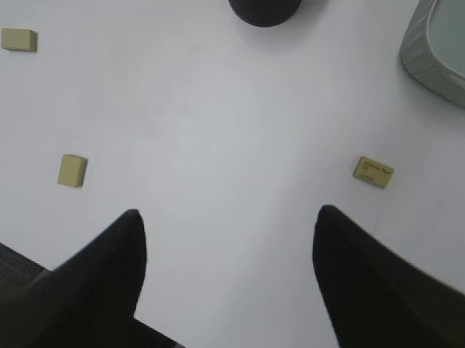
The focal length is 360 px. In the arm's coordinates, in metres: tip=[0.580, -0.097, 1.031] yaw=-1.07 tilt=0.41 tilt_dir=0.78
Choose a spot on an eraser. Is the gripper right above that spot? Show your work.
Eraser: at (373, 172)
Going straight down, the gripper lands at: (255, 177)
Gap right in the picture: about 0.116 m
Gap up in the picture: about 0.006 m
Picture right, in the arm's axes = (cos(yaw), sin(yaw)) = (cos(-1.07), sin(-1.07)) = (0.480, -0.877)
Picture up, in the arm's axes = (-sin(yaw), cos(yaw)) = (0.877, 0.480)
Move = gap right * picture right + gap up * picture up = 0.116 * (0.480, -0.877) + 0.006 * (0.877, 0.480) = (0.061, -0.099) m
Goal = tip + move = (0.580, -0.097) + (0.061, -0.099) = (0.641, -0.196) m
Distance to move = sqrt(0.061^2 + (-0.099)^2) = 0.116 m
Lined up (within 0.02 m)? 0.116 >= 0.02, so no
